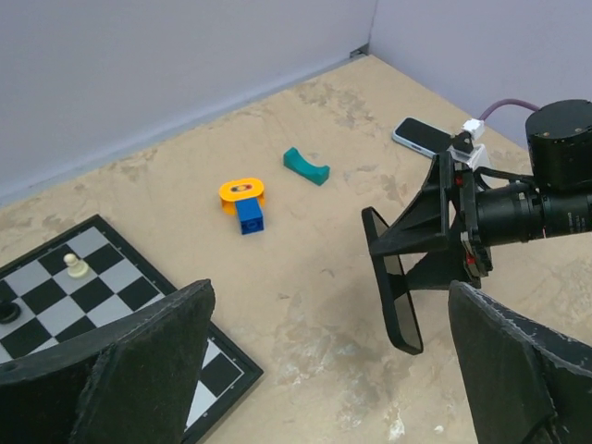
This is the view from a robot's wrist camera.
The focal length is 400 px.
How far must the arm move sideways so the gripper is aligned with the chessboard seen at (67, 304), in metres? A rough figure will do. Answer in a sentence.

Laterally, the chessboard seen at (67, 304) lies away from the gripper tips by 0.31m left.

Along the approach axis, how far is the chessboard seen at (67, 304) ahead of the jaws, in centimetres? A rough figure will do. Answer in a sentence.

Along the tool axis, the chessboard seen at (67, 304) sits beyond the tool tip by 15cm.

